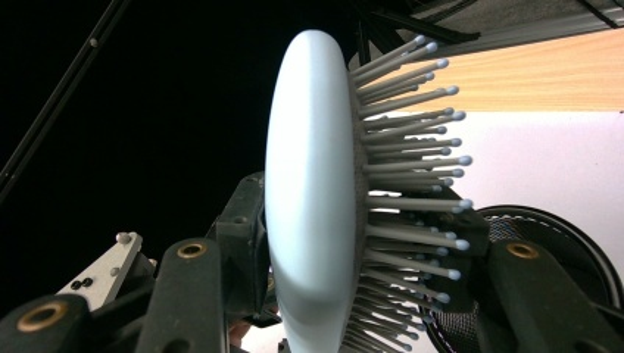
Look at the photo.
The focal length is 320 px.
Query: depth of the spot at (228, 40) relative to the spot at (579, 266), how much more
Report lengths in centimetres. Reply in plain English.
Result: Just about 96.3 cm.
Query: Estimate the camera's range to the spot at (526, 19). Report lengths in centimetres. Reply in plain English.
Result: Close to 113.9 cm.
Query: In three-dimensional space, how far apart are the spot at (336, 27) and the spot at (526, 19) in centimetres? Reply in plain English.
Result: I get 70.5 cm.
